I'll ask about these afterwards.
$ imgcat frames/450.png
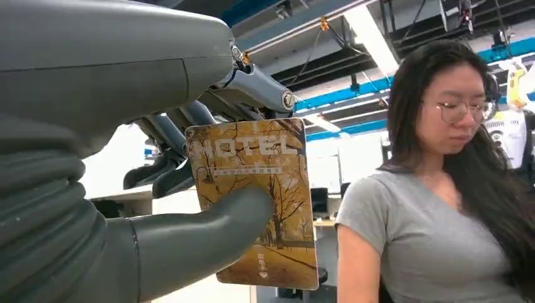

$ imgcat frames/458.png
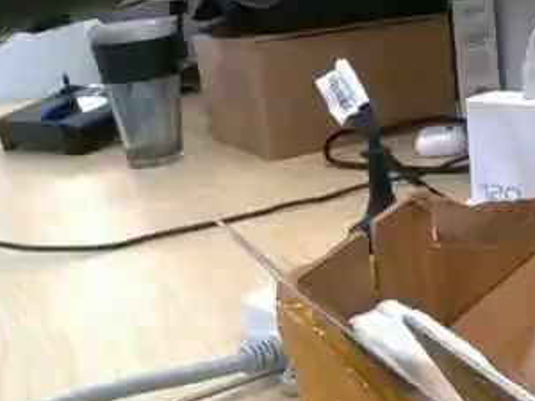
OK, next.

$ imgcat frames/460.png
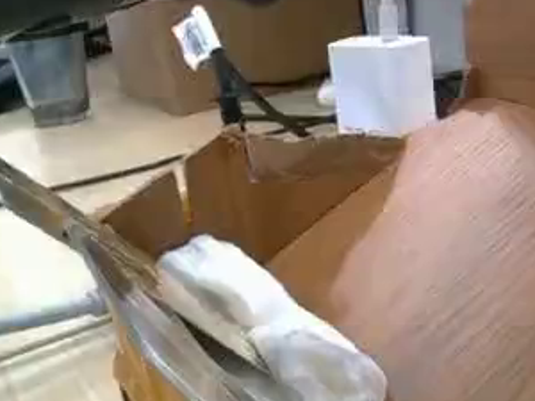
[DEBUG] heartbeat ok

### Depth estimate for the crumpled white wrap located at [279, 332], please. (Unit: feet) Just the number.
0.6

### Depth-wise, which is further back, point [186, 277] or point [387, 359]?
point [186, 277]

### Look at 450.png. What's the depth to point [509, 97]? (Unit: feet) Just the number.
4.8

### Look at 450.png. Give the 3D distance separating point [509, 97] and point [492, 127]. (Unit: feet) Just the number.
0.7

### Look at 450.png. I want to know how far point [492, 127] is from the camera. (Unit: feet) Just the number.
4.8

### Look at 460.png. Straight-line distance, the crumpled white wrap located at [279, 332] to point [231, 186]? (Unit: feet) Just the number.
0.2

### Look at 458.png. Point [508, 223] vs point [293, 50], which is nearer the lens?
point [508, 223]

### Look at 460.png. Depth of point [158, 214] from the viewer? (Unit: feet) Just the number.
0.8

